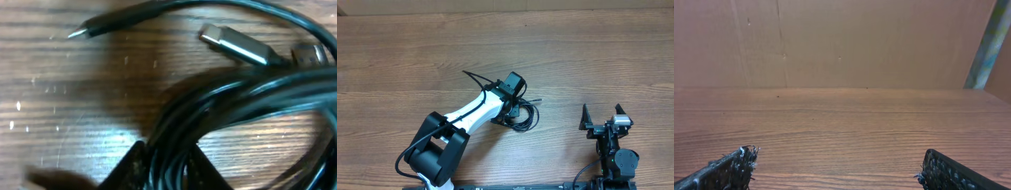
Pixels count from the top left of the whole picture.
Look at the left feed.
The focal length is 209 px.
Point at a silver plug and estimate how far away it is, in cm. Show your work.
Location: (235, 45)
Opposite edges: (200, 28), (279, 63)
Size in pixels = sqrt((279 - 200)^2 + (63 - 28)^2) = 86 px
True size ≈ 3.9 cm
Distance from the camera = focal length * true size / size in pixels = 209 * 3.9 / 86 = 9.5 cm
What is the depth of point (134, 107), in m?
0.101
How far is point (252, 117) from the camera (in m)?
0.092
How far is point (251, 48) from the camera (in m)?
0.094
